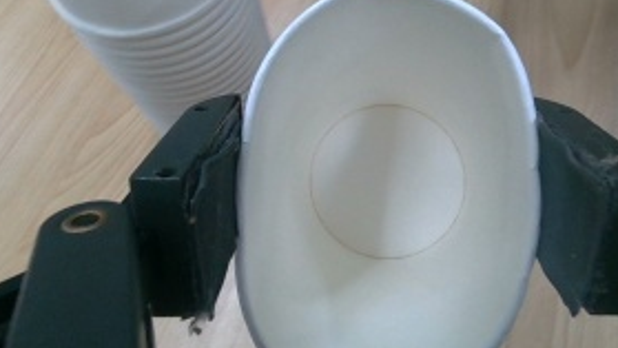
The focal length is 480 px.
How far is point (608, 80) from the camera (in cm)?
26.0
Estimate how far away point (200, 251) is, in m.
0.078
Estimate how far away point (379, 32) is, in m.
0.106
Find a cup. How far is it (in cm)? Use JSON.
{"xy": [388, 193], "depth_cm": 13.3}
